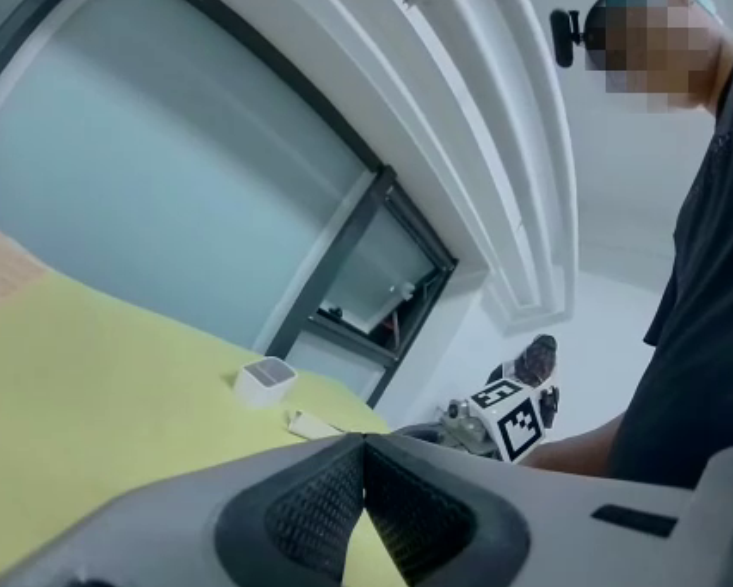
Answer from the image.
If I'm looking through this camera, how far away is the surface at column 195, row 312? 0.996 m.
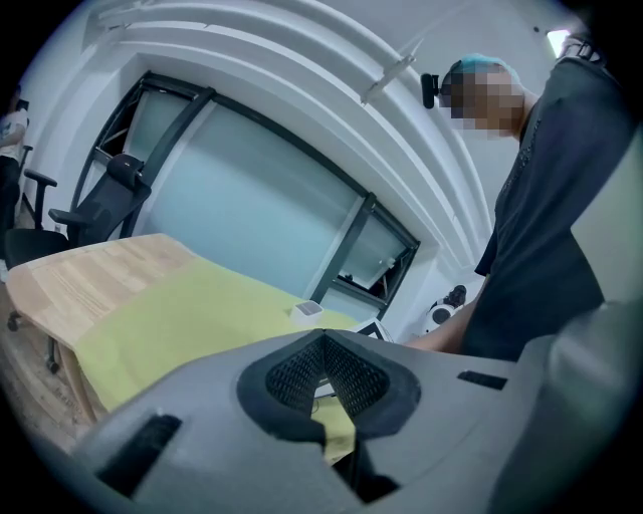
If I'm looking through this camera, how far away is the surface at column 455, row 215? 1.100 m.
